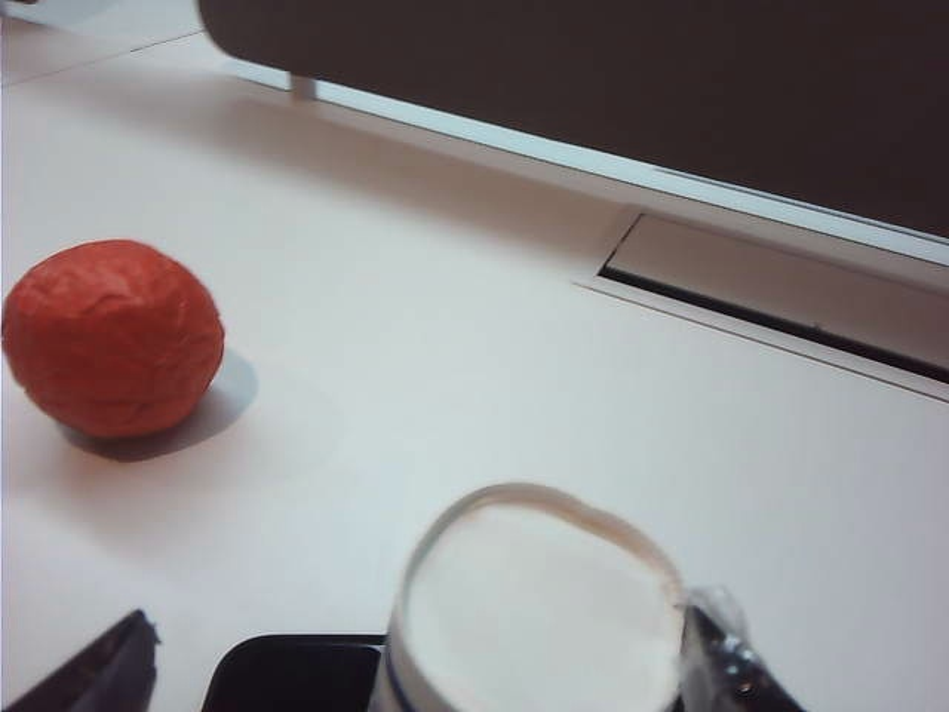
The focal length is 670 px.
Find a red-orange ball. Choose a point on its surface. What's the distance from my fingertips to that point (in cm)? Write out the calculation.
Where the fingertips would meet: pixel (420, 616), depth ≈ 9.6 cm
Red-orange ball: pixel (113, 333), depth ≈ 23.2 cm
Ahead = object depth - fingertip depth = 23.2 - 9.6 = 13.6 cm
Right of the fingertips ≈ -11.7 cm
Down from the fingertips ≈ -4.4 cm
Distance = sqrt(ahead^2 + right^2 + down^2) = sqrt(13.6^2 + (-11.7)^2 + (-4.4)^2) = 18.5 cm
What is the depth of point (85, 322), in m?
0.228
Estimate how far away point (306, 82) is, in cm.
57.2
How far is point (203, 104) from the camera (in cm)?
55.5
